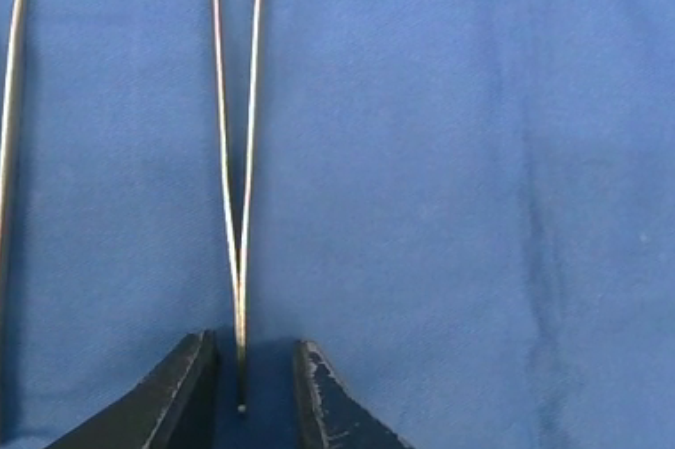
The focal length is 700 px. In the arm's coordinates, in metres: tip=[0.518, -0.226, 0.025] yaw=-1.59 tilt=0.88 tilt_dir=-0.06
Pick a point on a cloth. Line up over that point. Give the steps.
Cloth: pixel (553, 171)
Going straight down, the gripper lands at: (252, 353)
Offset right in the picture ≈ 0.067 m
Offset up in the picture ≈ 0.040 m
Picture right, in the arm's axes = (cos(yaw), sin(yaw)) = (cos(-1.59), sin(-1.59)) = (-0.019, -1.000)
Picture up, in the arm's axes = (-sin(yaw), cos(yaw)) = (1.000, -0.019)
Move = offset right · picture right + offset up · picture up = 0.067 · (-0.019, -1.000) + 0.040 · (1.000, -0.019) = (0.039, -0.068) m
Target = tip + move = (0.518, -0.226) + (0.039, -0.068) = (0.557, -0.294) m
Length of the move = √(0.039² + (-0.068)²) = 0.078 m
Lined up before the move (within 0.02 m)? 0.078 ≥ 0.02, so no
